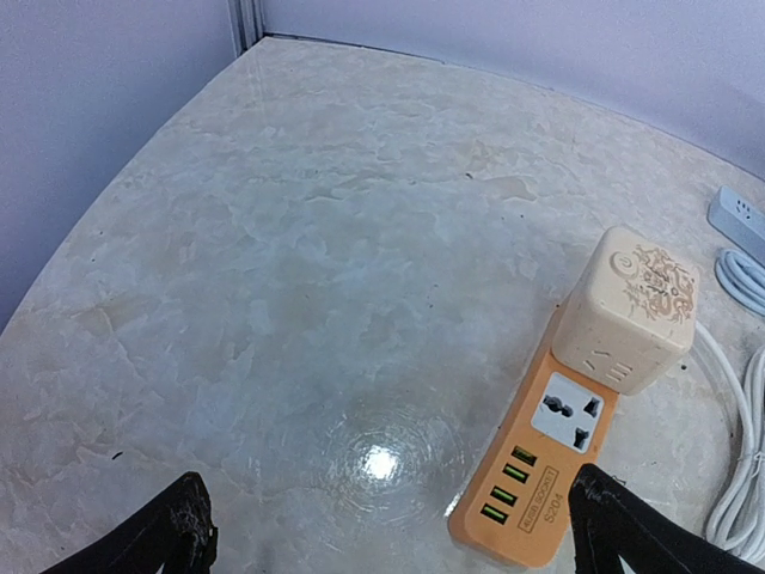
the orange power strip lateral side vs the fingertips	Right
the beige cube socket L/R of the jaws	Right
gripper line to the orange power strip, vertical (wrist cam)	Down 7.8 cm
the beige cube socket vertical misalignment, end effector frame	Up 0.4 cm
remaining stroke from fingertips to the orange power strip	4.2 cm
